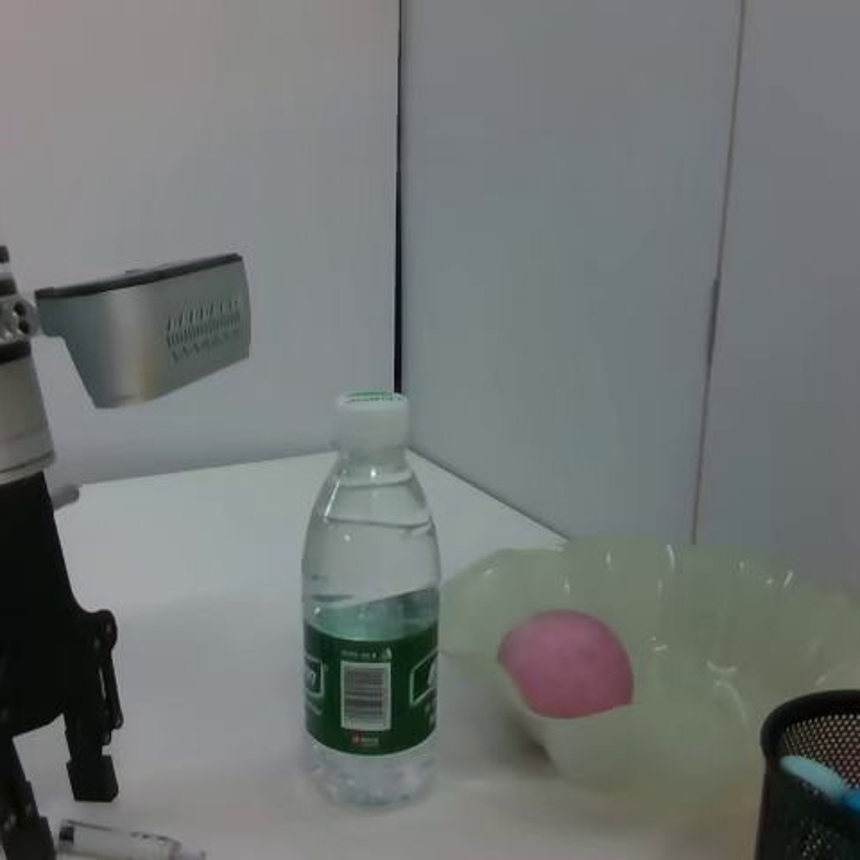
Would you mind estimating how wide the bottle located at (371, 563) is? 5.7 cm.
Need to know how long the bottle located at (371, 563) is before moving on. 18.4 cm.
